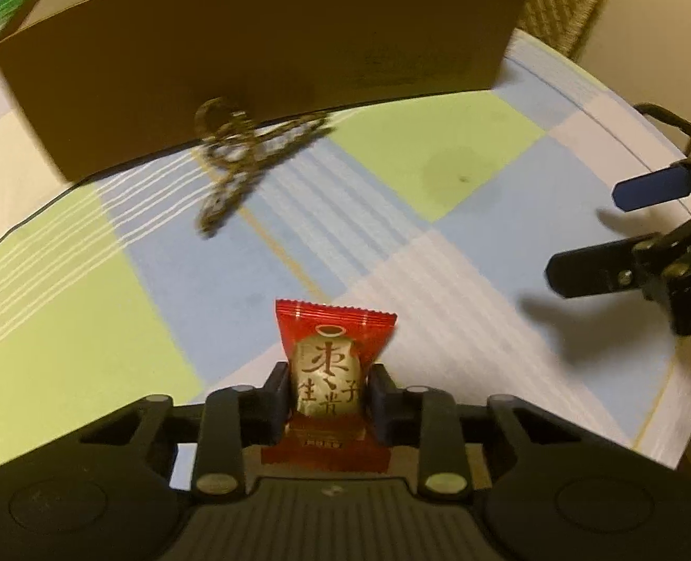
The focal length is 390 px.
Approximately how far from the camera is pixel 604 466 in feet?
0.184

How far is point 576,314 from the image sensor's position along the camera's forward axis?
0.196 m

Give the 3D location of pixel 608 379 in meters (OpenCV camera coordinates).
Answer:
(0.150, 0.056, 0.180)

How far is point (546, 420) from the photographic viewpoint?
0.258 ft

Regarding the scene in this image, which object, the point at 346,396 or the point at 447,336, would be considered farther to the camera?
the point at 447,336

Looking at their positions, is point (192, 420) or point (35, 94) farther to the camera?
point (35, 94)

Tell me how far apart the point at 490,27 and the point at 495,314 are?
20.1cm

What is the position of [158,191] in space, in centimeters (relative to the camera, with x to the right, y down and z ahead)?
(-11.5, -5.5, 21.8)

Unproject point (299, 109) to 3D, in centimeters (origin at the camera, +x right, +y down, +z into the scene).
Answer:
(-3.0, -11.4, 24.3)

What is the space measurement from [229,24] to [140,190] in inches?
4.52

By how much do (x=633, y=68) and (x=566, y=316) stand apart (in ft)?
2.574

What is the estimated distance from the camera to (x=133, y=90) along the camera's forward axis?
0.584 feet

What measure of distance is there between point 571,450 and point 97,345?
205 mm

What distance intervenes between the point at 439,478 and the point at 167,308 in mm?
163

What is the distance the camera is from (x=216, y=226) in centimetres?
20.7

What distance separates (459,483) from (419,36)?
9.87 inches

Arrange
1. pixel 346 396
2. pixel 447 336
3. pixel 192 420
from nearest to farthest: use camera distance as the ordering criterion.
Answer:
pixel 192 420, pixel 346 396, pixel 447 336

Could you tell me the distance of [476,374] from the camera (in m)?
0.179

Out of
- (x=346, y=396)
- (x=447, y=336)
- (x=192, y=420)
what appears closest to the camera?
(x=192, y=420)

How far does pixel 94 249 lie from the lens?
19.6 centimetres

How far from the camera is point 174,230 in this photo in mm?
205

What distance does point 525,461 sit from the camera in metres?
0.063
